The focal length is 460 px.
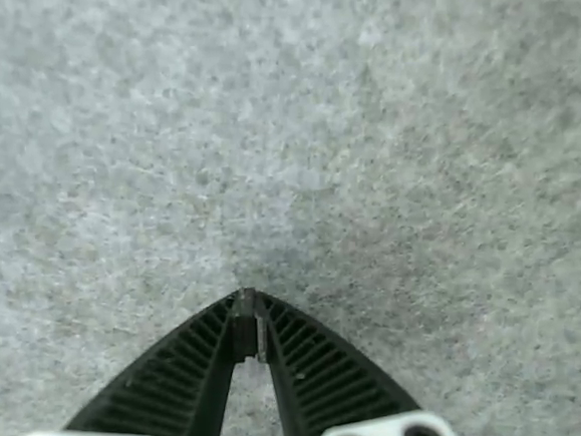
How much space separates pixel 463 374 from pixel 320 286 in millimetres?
48

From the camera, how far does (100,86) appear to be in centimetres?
10.4

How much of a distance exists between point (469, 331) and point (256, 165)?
0.237ft

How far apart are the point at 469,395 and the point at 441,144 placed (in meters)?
0.072

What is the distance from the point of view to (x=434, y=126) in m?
0.109

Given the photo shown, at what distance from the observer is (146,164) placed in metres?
0.109

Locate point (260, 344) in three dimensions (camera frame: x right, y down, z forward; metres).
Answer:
(-0.007, 0.030, 0.110)

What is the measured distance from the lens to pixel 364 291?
12.1cm

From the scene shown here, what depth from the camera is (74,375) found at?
124 millimetres

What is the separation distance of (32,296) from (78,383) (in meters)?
0.028

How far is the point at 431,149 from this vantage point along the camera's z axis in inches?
4.37

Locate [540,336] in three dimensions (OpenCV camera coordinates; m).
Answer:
(0.068, 0.032, 0.126)

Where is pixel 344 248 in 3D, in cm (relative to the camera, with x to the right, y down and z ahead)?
(1.4, 0.8, 11.7)

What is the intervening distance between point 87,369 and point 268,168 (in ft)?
0.242

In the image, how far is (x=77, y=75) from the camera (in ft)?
0.338

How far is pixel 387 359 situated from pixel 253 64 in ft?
0.277

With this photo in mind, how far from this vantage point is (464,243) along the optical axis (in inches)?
4.65

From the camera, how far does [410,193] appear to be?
114mm
